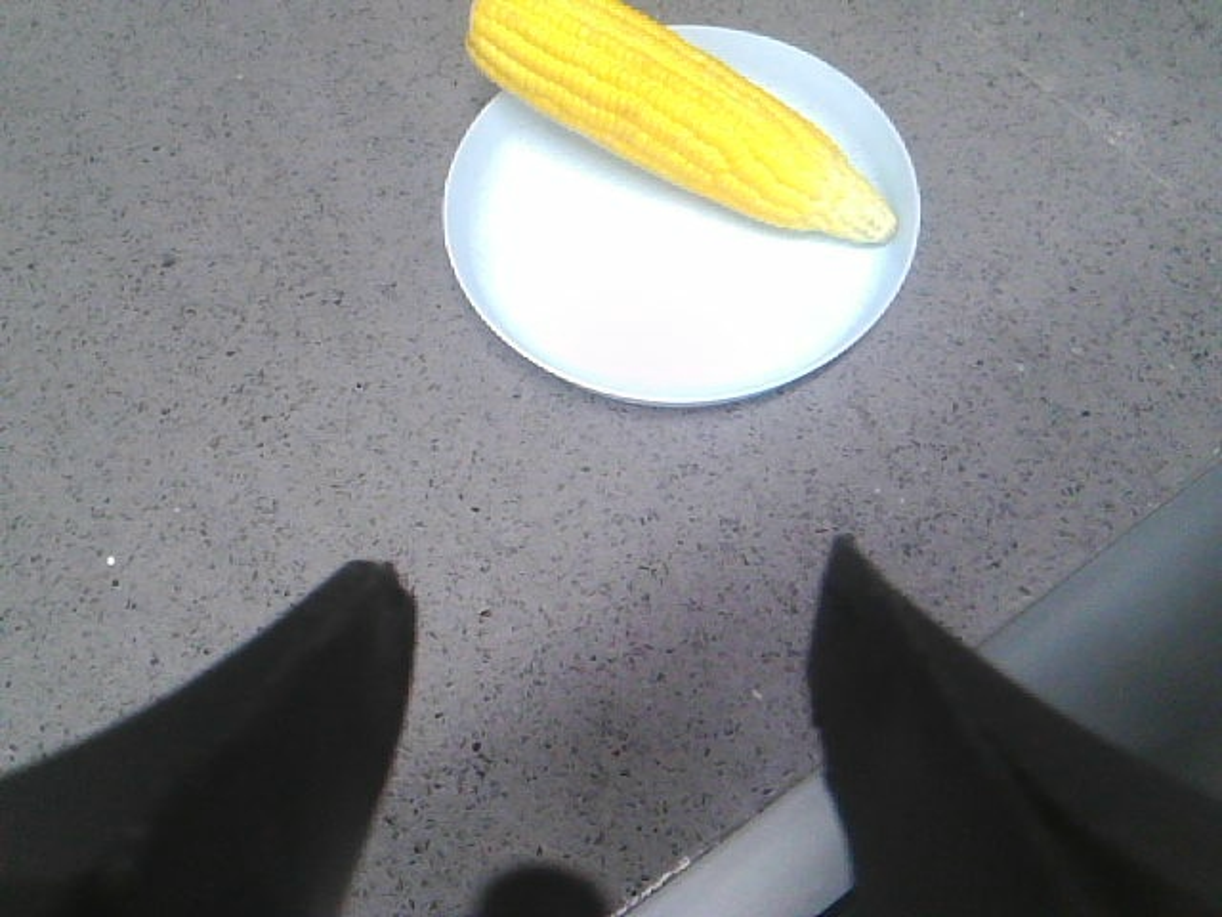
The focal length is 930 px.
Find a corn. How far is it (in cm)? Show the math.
Pixel: (596, 65)
Endpoints: (653, 172), (715, 60)
Size in the image = √((715 − 653)² + (172 − 60)²) = 128 px
True size ≈ 4.6 cm
Depth = focal length × true size ÷ size in the image = 930 × 4.6 ÷ 128 = 33.4 cm
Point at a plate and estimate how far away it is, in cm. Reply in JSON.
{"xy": [646, 295], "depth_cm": 36.1}
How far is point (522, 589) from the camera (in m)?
0.314
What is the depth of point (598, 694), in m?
0.297
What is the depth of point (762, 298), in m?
0.359
